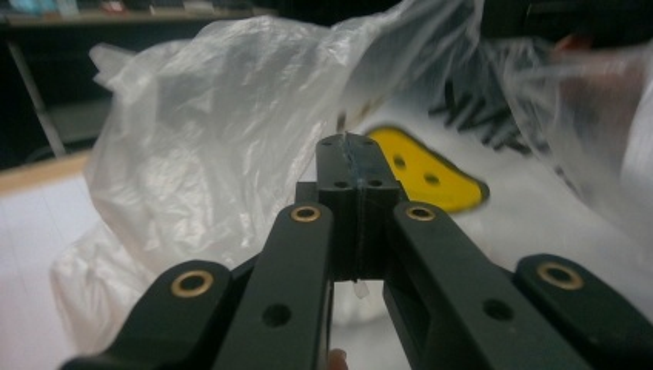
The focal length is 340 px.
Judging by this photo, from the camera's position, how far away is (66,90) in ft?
4.416

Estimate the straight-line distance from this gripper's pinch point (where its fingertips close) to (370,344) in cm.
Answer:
14.4

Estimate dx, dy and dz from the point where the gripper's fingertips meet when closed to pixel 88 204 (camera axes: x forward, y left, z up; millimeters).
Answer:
(208, 232, -23)

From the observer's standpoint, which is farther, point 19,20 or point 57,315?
point 19,20

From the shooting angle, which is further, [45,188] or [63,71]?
[63,71]

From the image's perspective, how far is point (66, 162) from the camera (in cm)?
41.7

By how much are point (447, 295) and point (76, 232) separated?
0.325 meters

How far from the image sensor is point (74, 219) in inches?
11.64

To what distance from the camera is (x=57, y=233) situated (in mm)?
280

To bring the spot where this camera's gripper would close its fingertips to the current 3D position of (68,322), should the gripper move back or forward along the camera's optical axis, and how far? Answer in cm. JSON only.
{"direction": "forward", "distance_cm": 10.3}

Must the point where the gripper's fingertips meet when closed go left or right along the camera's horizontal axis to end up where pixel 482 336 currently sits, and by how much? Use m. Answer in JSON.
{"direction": "right", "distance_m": 0.018}

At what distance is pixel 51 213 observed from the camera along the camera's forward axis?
30.2 cm

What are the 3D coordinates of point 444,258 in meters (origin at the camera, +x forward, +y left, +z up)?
(0.064, -0.023, -0.014)

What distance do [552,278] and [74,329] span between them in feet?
0.847

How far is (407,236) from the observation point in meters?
0.072

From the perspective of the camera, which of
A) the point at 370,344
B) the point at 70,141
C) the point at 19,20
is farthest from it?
the point at 70,141

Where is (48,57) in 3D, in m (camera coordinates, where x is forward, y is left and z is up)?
(1.268, 1.064, 0.488)

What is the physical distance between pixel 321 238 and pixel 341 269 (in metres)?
0.025

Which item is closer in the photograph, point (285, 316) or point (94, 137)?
point (285, 316)

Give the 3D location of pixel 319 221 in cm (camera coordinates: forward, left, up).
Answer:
(7.6, 0.2, -0.8)

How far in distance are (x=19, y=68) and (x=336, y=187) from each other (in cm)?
164.4

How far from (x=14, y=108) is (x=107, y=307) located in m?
1.551

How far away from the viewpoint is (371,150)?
4.47 inches

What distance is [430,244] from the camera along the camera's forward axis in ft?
0.226

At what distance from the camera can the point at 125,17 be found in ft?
3.232

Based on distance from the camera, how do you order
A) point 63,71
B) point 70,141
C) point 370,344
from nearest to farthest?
point 370,344, point 63,71, point 70,141

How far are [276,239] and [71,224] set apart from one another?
30.8 cm
